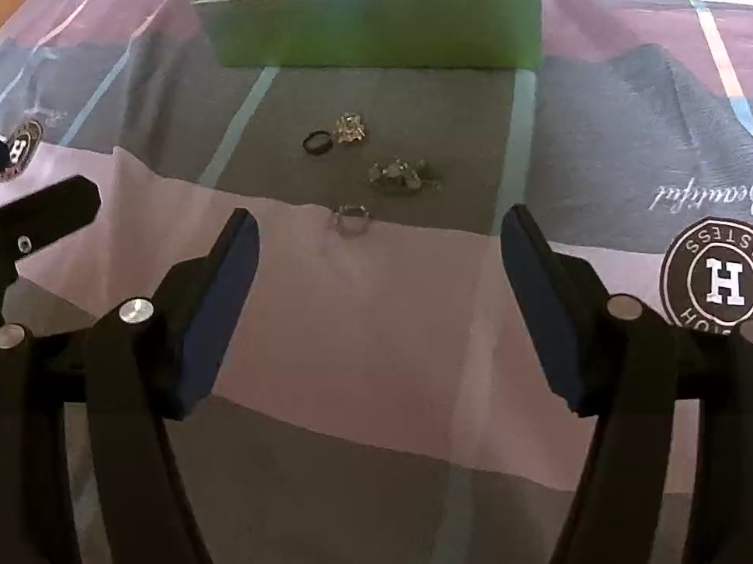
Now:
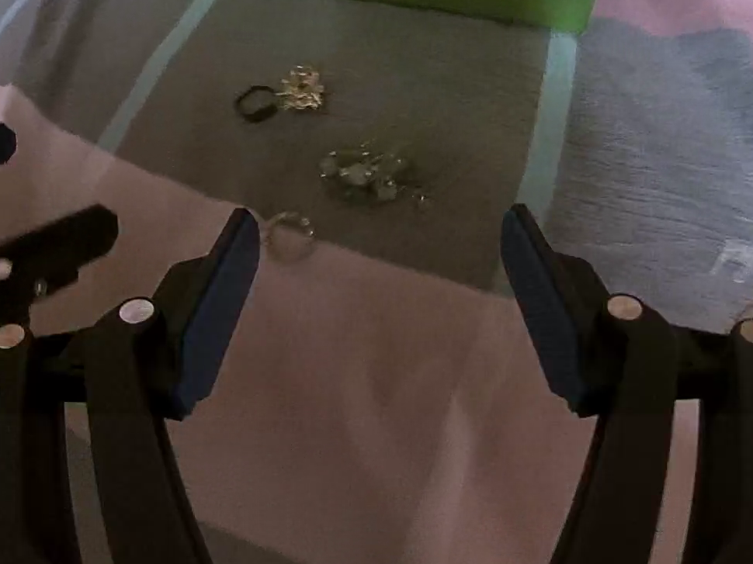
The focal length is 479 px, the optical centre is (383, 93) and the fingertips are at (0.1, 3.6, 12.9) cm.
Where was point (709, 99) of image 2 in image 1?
[637, 98]
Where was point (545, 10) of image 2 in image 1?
[508, 57]
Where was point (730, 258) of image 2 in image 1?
[665, 198]
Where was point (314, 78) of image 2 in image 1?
[357, 120]
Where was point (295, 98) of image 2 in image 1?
[346, 133]
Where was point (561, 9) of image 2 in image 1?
[519, 54]
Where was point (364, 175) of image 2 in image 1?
[399, 169]
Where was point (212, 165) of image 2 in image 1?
[291, 185]
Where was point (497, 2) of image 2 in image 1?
[474, 56]
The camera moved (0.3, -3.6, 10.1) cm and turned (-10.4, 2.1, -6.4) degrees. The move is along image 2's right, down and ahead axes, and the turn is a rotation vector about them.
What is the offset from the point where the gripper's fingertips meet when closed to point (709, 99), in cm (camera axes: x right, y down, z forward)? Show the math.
In image 1: (637, 98)
Lens distortion: too large to triangulate
Depth ≈ 19.7 cm
Right of the camera ≈ 16.1 cm
Down from the camera ≈ 0.3 cm
From the fingertips = (right, down, depth) - fingertips = (16.1, 0.3, 19.7) - (0.1, 3.6, 12.9) = (16.0, -3.3, 6.8) cm
Would closing now pinch that exact spot? no
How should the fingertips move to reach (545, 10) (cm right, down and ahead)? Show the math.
In image 1: (508, 57)
Lens distortion: too large to triangulate
Depth ≈ 22.4 cm
Right of the camera ≈ 7.9 cm
Down from the camera ≈ -4.1 cm
From the fingertips = (right, down, depth) - fingertips = (7.9, -4.1, 22.4) - (0.1, 3.6, 12.9) = (7.8, -7.7, 9.5) cm
Would closing now pinch that exact spot? no
